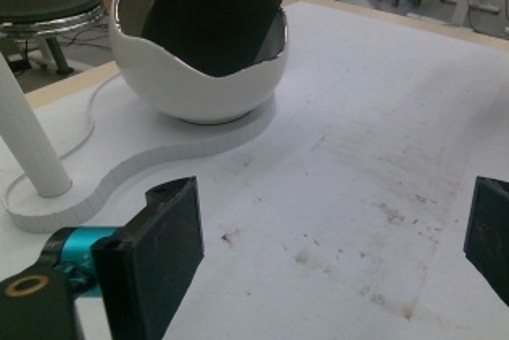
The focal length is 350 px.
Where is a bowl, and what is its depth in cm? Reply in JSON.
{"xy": [203, 71], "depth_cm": 24.3}
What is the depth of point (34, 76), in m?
1.652
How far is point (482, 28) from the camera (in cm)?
233.5
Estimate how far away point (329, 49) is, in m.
0.470
